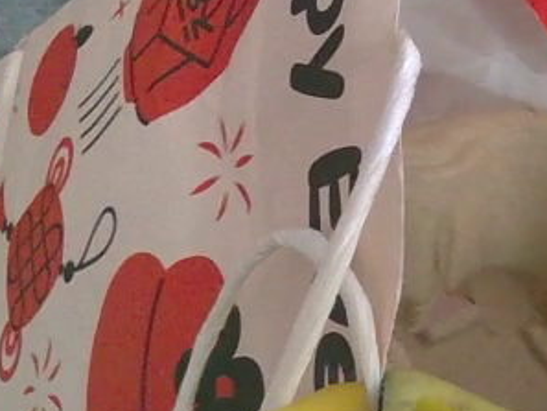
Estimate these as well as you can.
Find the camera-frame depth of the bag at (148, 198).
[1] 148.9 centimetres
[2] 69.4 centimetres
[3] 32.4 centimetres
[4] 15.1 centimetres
4

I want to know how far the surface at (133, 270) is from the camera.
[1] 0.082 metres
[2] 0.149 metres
2

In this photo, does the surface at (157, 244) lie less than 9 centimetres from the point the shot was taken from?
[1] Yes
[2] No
2

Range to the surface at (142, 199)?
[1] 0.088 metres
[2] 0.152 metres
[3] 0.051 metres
2

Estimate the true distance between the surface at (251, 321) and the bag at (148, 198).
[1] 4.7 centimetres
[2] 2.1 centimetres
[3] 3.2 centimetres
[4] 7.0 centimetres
1

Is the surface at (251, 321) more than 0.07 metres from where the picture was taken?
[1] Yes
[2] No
1

